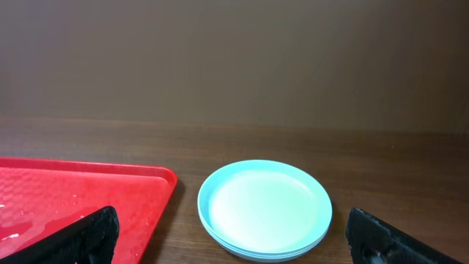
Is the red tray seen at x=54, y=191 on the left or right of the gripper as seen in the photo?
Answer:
From what I can see, left.
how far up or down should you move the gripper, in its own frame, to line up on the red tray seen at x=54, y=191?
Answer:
Move 17.5 cm down.
